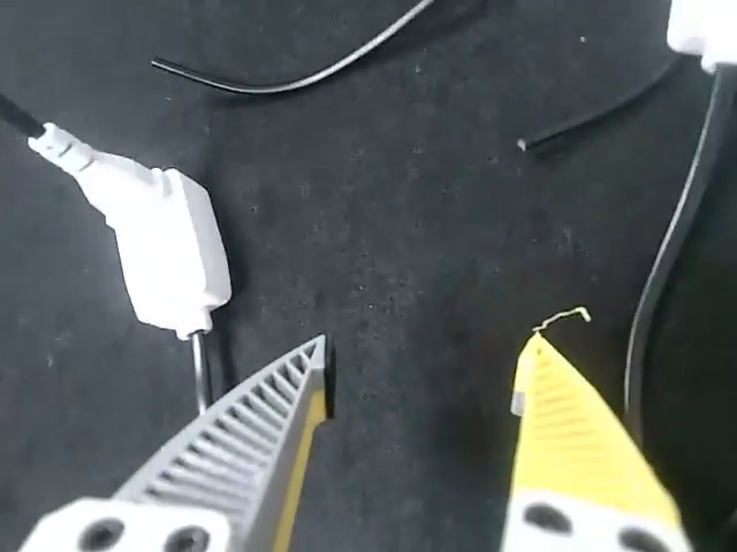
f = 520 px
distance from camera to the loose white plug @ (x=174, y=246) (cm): 16.7
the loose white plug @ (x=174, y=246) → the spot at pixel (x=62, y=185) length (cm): 8.9
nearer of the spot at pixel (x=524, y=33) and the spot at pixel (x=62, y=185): spot at pixel (x=524, y=33)
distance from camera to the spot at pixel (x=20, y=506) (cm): 18.9
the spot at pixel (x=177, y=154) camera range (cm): 20.2
